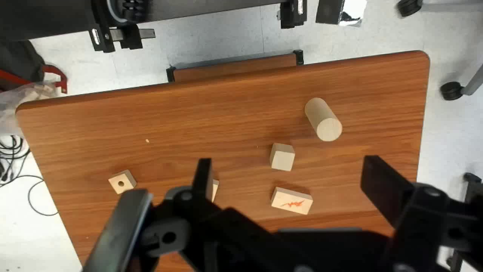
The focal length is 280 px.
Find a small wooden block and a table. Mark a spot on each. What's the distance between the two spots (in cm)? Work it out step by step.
Small wooden block: pixel (282, 157), depth ≈ 40.1 cm
Table: pixel (207, 125), depth ≈ 40.8 cm
Difference across the image ≈ 11.9 cm
Depth difference = 40.8 - 40.1 = 0.7 cm
Distance = sqrt(difference across the image^2 + depth difference^2) = sqrt(11.9^2 + 0.7^2) = 11.9 cm
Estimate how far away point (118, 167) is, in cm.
43.6
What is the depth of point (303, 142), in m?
0.415
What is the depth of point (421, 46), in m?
1.049
